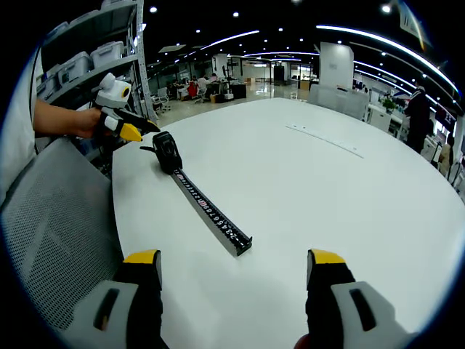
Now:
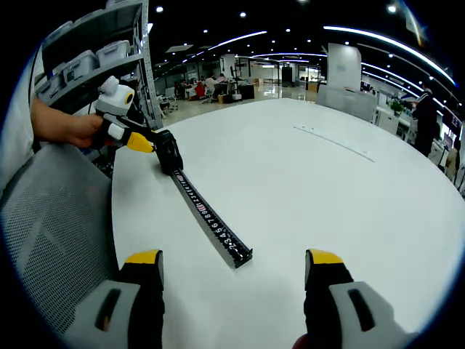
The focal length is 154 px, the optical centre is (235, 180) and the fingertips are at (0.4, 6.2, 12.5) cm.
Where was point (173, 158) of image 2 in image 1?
[172, 158]
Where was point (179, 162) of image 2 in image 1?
[178, 162]
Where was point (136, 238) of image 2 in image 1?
[139, 238]
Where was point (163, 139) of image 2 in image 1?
[162, 139]
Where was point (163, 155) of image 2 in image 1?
[162, 155]
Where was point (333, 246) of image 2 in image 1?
[334, 246]
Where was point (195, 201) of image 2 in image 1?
[196, 197]
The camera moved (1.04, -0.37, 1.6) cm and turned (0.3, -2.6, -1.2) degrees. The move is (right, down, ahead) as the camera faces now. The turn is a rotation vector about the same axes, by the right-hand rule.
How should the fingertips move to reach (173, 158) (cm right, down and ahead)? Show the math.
Same point in image 1: (172, 158)
Lens distortion: small
Without the rotation = (172, 158) rotated by (-0.3, 2.6, 1.2) degrees = (181, 158)
Disparity in x = 181 - 173 = 8 px, too small to triangulate
Estimated depth ≈ 29.9 cm
Right of the camera ≈ -12.9 cm
Down from the camera ≈ -4.6 cm
From the fingertips = (right, down, depth) - fingertips = (-12.9, -4.6, 29.9) - (0.4, 6.2, 12.5) = (-13.3, -10.8, 17.4) cm
Between the fingers? no
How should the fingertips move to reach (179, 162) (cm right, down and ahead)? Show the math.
Same point in image 1: (178, 162)
Lens distortion: small
Without the rotation = (178, 162) rotated by (-0.3, 2.6, 1.2) degrees = (186, 162)
Disparity in x = 186 - 179 = 7 px, too small to triangulate
Estimated depth ≈ 30.8 cm
Right of the camera ≈ -11.9 cm
Down from the camera ≈ -3.7 cm
From the fingertips = (right, down, depth) - fingertips = (-11.9, -3.7, 30.8) - (0.4, 6.2, 12.5) = (-12.3, -9.9, 18.3) cm
Between the fingers? no
